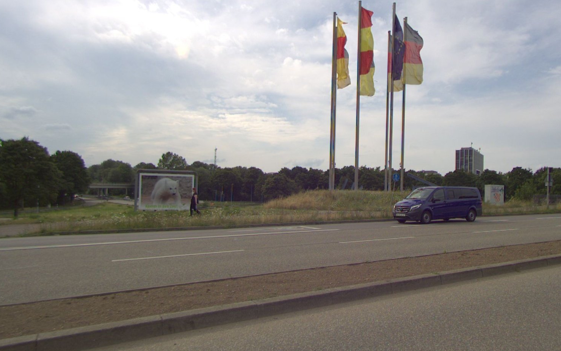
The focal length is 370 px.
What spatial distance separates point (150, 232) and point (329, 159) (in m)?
28.0

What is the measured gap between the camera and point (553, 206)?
2959 cm

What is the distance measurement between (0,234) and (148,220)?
5.40m

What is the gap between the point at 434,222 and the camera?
16380 millimetres

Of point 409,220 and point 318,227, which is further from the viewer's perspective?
point 409,220

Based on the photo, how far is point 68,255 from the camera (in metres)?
8.84

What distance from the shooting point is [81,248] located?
993cm

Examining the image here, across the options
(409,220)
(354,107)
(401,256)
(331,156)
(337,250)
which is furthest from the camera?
(331,156)

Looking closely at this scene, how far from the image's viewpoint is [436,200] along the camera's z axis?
1847 centimetres

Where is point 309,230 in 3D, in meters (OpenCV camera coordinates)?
(1.09, 1.94, 13.66)

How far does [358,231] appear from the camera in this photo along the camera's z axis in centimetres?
1306

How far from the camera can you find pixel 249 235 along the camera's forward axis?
12.1 meters

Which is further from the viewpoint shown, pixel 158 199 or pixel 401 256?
pixel 158 199

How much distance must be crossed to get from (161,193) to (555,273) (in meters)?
53.8

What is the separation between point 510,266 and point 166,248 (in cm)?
758

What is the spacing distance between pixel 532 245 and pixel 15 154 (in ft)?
234

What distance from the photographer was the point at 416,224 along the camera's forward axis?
15954mm

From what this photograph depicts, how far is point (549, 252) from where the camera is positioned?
7.16 metres

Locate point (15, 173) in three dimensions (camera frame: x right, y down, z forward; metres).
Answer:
(-40.77, -0.23, 60.41)

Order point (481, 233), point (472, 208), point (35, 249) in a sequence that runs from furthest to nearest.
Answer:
point (472, 208)
point (481, 233)
point (35, 249)

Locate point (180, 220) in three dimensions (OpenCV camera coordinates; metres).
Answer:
(-4.60, 2.00, 17.66)

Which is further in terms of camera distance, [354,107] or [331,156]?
[331,156]

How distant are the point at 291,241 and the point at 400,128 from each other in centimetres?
3304
